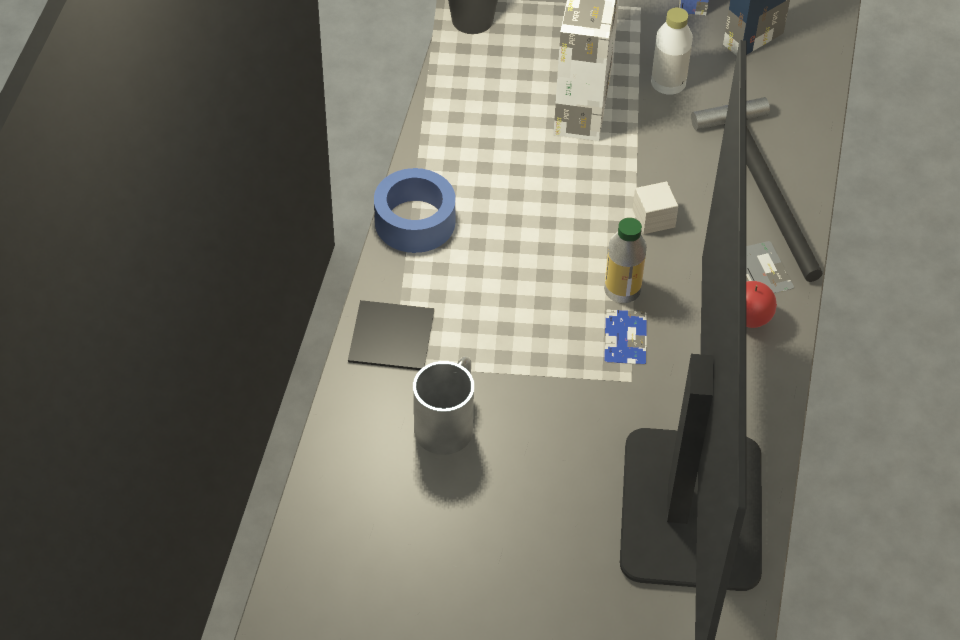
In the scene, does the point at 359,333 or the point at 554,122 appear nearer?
the point at 359,333

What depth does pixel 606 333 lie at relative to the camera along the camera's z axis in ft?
8.177

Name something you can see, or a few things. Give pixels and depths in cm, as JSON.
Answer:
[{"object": "tile", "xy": [391, 335], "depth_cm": 248.0}, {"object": "bottle", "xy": [672, 53], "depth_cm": 269.6}]

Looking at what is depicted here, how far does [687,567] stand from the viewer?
2.269 metres

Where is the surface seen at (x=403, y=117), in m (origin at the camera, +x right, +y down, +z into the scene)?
(-0.162, -0.428, 4.014)

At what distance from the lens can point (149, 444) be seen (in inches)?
107.32

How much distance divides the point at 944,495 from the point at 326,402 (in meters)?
1.488

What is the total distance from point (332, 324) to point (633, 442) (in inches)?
54.74

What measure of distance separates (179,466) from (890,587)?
1.282m

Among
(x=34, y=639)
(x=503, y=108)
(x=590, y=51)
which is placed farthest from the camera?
(x=503, y=108)

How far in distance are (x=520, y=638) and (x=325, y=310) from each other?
1.567 meters

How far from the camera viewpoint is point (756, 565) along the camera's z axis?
7.456ft

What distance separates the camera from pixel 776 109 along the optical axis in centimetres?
274.7

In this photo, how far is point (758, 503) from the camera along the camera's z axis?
2.326m

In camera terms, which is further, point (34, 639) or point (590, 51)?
point (590, 51)

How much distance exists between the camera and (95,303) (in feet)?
7.780

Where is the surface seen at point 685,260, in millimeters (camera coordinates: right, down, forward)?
(278, -81, 2572)

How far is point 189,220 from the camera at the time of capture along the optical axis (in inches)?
107.27
